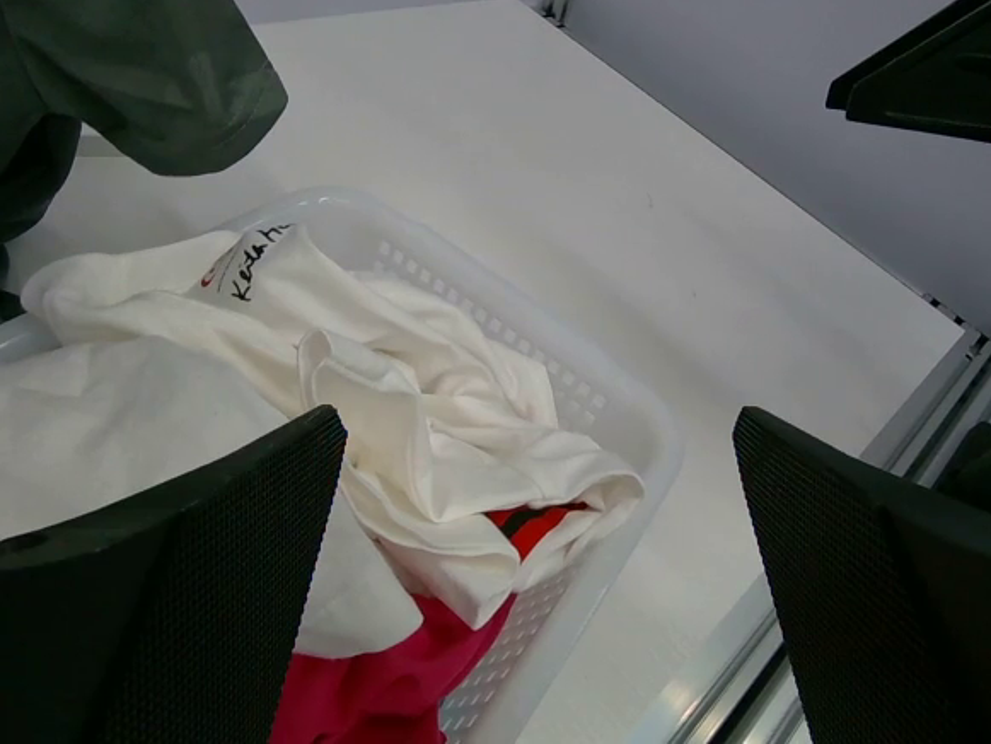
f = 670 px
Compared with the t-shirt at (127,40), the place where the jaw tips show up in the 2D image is lower.
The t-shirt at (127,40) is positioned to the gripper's left.
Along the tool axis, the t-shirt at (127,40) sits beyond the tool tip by 0.20 m.
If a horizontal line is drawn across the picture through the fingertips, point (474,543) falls below it.
